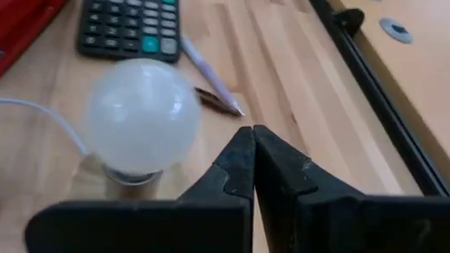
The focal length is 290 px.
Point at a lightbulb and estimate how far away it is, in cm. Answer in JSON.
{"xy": [142, 117], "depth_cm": 13.3}
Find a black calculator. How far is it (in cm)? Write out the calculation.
Location: (131, 16)
Edge pixels: (83, 8), (179, 14)
Size in the image = √((179 - 83)² + (14 - 8)²) = 96 px
Actual size ≈ 11.5 cm
Distance from the camera = focal length · actual size / size in the image = 290 · 11.5 / 96 = 34.7 cm
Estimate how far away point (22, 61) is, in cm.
29.3
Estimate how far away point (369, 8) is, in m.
0.61
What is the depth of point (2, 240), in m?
0.20
